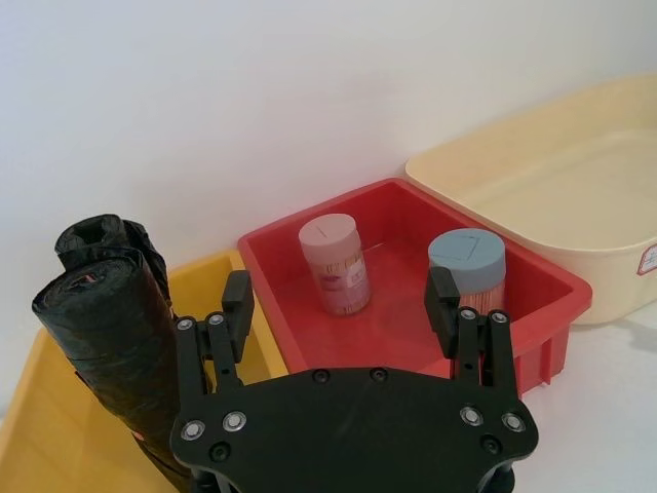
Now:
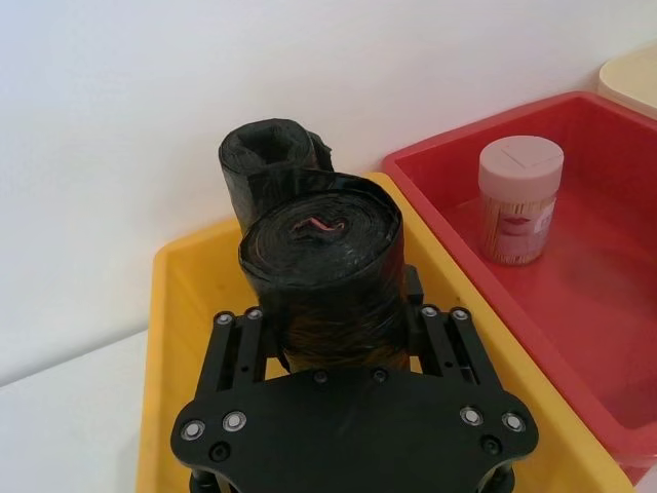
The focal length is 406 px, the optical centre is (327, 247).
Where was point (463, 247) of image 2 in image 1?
[271, 299]
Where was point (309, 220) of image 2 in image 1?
[84, 276]
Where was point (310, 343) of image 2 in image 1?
[77, 358]
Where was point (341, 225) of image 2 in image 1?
[101, 277]
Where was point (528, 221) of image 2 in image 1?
[339, 278]
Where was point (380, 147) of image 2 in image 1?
[234, 229]
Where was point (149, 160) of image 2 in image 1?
[30, 250]
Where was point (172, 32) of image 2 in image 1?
[45, 156]
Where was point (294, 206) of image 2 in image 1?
[80, 270]
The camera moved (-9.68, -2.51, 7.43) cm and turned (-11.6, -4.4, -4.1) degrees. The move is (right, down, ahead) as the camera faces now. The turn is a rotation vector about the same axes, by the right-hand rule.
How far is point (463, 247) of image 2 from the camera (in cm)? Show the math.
In image 1: (271, 299)
Lens distortion: small
Corrected for the turn = (271, 299) rotated by (11.6, 4.4, 4.1) degrees = (302, 213)
Shift in x = 302 - 463 = -161 px
Pixels from centre = 302 - 327 = -25 px
Depth = (focal length × move right - pixels from centre × move ahead) / shift = (406 × (-9.68) - (-25) × 7.43) / (-161) = (-3930.08 - (-185.75)) / (-161) = -3744.33 / (-161) = 23.3 cm
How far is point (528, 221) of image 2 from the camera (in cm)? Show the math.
In image 1: (339, 278)
Lens distortion: small
Corrected for the turn = (339, 278) rotated by (11.6, 4.4, 4.1) degrees = (371, 197)
Shift in x = 371 - 528 = -157 px
Pixels from centre = 371 - 327 = 44 px
Depth = (focal length × move right - pixels from centre × move ahead) / shift = (406 × (-9.68) - 44 × 7.43) / (-157) = (-3930.08 - 326.92) / (-157) = -4257 / (-157) = 27.1 cm
